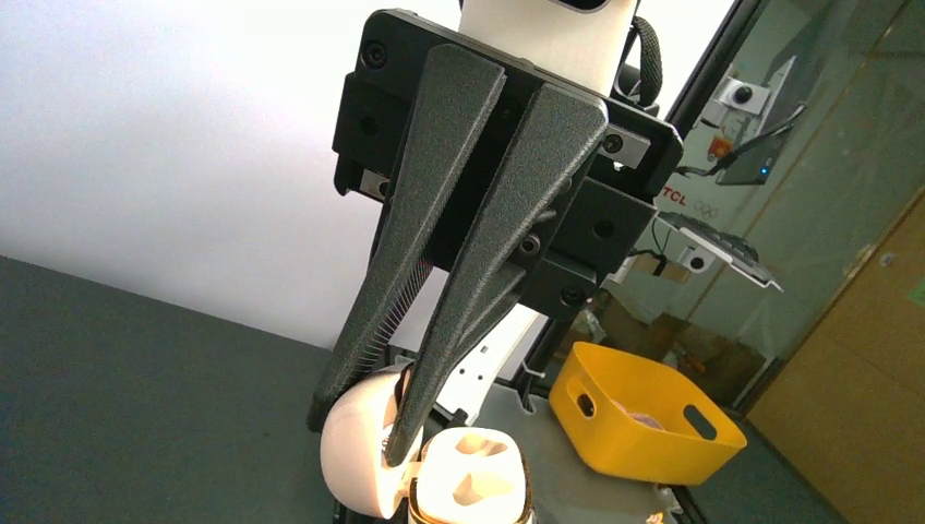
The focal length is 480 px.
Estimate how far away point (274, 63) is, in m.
0.597
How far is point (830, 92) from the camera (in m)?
2.555
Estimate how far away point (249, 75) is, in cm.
59.8
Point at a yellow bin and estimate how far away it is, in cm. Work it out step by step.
Position in the image: (608, 408)
Opposite edges: (550, 391), (736, 453)
Size in the image = sqrt((736 - 550)^2 + (453 - 391)^2) = 196 px
Actual size ≈ 31.2 cm
Depth = focal length * actual size / size in the image = 480 * 31.2 / 196 = 76.4 cm
